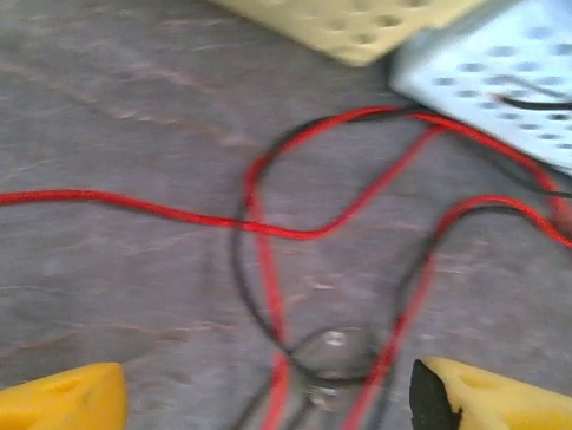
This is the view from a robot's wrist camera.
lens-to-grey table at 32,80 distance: 15.7 cm
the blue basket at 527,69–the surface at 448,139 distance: 6.0 cm
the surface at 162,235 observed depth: 16.8 cm
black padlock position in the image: Not in view
